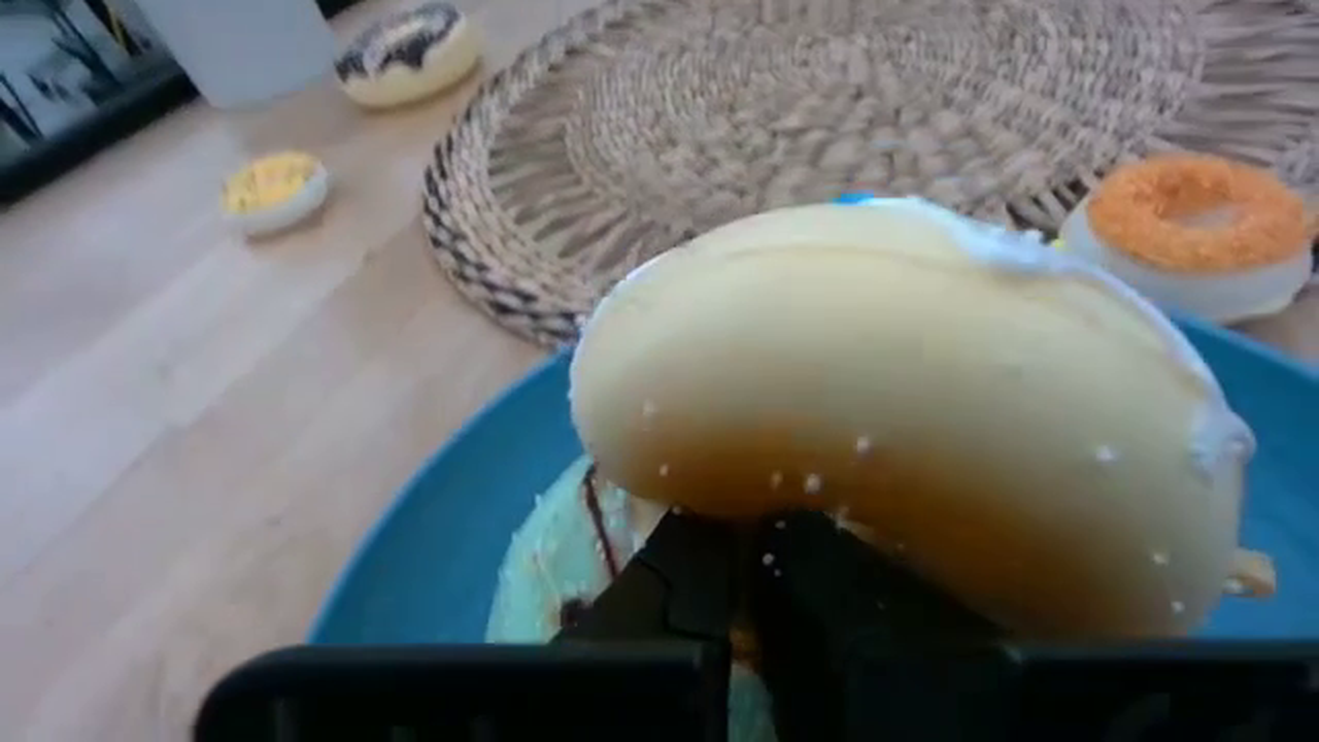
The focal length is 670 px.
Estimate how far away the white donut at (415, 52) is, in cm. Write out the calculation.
Real span ≈ 7.6 cm
Opposite edges: (341, 80), (477, 32)
Span in pixels = √((477 - 341)² + (80 - 32)²) = 144 px
Depth = focal length · real span / span in pixels = 670 · 7.6 / 144 = 35.4 cm
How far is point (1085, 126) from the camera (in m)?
0.212
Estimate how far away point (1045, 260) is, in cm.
8.0
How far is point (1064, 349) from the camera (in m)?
0.075
